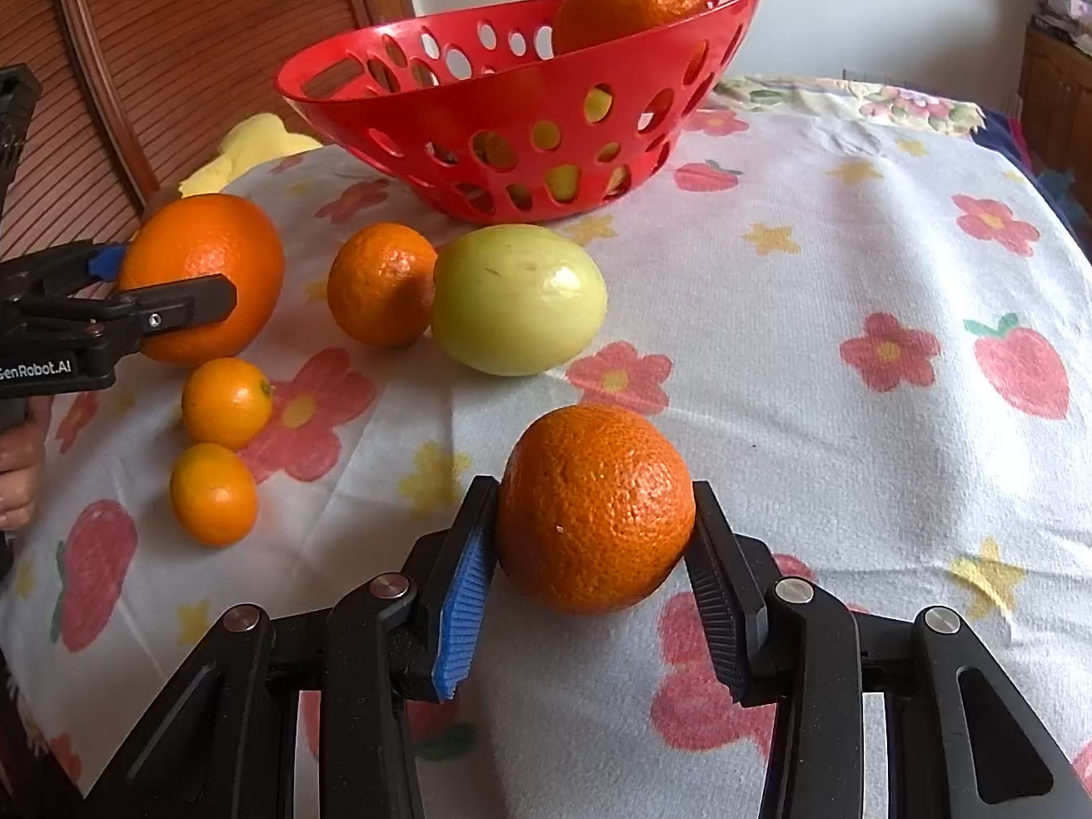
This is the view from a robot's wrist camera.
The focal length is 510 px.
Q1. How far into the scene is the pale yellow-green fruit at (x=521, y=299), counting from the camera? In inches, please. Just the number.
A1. 5.5

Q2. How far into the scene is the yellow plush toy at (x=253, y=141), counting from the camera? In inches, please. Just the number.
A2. 22.3

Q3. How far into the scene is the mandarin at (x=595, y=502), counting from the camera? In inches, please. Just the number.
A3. 3.5

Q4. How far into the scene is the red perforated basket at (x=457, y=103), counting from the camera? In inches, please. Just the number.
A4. 5.7

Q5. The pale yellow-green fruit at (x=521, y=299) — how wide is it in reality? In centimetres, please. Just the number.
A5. 5.1

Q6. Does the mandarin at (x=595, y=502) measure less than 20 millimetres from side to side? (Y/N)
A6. N.

